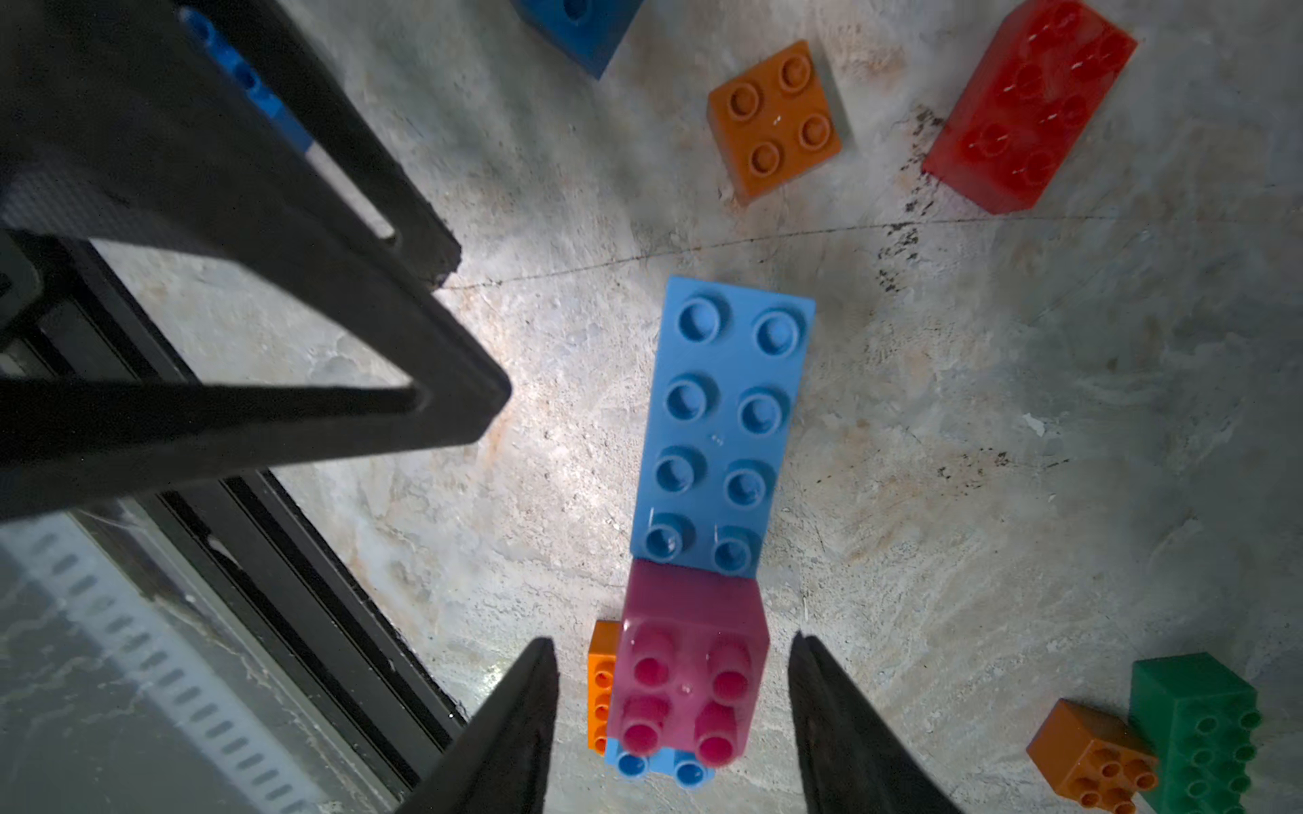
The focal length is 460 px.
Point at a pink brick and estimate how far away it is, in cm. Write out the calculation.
Location: (690, 669)
Endpoints: (616, 656), (760, 682)
Span in the image = √((760 − 616)² + (682 − 656)²) = 146 px
Actual span ≈ 3.1 cm
Distance = focal length × actual span ÷ span in the image = 460 × 3.1 ÷ 146 = 9.8 cm
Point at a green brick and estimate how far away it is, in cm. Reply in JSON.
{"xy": [1191, 725], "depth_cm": 18.9}
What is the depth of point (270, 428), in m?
0.067
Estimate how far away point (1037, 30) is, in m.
0.132
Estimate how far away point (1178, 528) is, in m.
0.190
